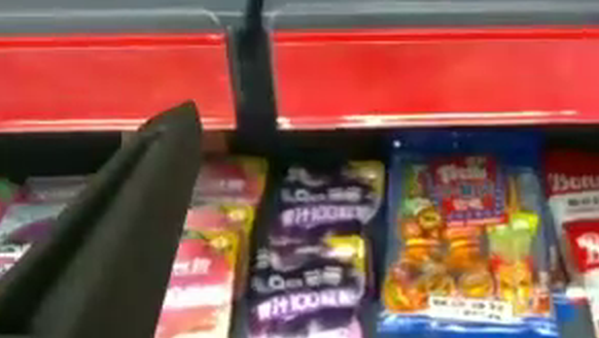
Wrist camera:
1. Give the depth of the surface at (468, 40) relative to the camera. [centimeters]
25.4 cm
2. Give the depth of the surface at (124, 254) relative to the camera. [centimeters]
9.8 cm
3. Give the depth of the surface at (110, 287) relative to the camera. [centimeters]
9.4 cm
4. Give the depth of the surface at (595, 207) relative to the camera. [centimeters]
63.7 cm
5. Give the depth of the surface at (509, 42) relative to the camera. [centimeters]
25.2 cm
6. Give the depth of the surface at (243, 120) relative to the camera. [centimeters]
28.8 cm
